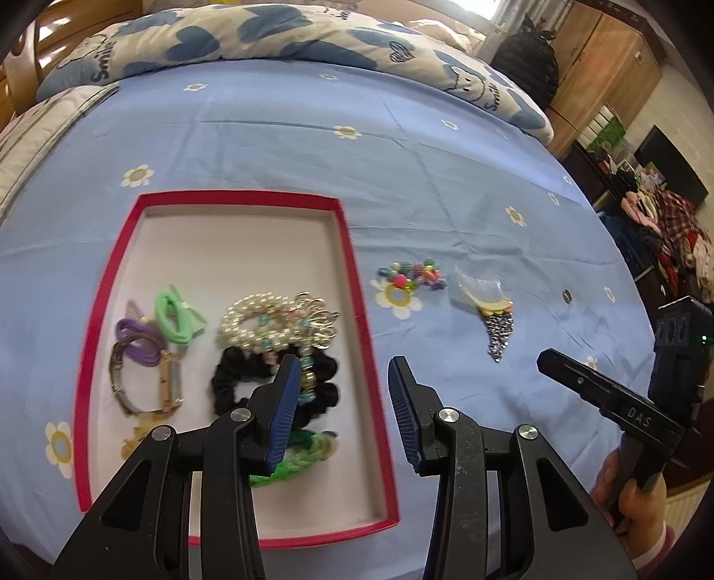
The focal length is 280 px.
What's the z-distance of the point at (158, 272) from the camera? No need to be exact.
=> 20 cm
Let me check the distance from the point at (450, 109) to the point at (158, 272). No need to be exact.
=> 84 cm
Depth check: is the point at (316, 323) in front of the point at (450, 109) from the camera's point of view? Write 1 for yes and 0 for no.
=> 1
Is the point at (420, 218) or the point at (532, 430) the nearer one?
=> the point at (532, 430)
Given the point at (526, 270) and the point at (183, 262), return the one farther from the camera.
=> the point at (526, 270)
